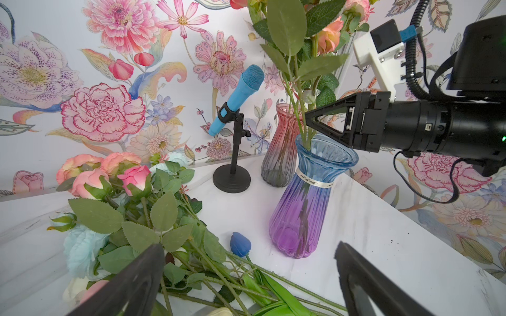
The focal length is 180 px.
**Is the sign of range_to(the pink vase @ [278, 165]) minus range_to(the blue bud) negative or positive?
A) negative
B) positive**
B

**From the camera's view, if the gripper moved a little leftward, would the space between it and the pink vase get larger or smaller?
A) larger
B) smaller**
A

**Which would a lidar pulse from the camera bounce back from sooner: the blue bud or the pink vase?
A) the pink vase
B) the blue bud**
B

